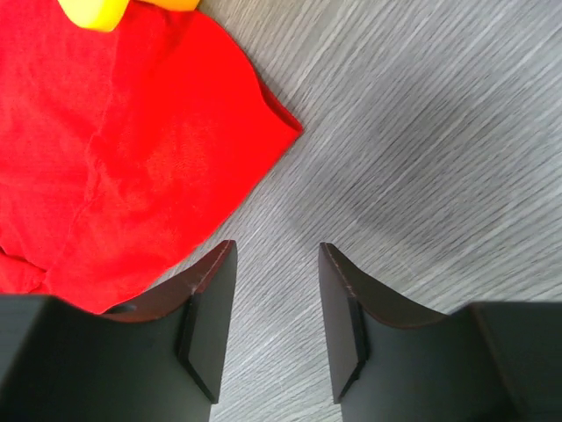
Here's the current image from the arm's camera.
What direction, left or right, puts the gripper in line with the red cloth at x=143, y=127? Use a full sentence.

Relative to the gripper, the red cloth is on the left.

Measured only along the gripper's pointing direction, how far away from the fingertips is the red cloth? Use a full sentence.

Along the gripper's pointing direction, the red cloth lies ahead of the fingertips by 10.4cm.

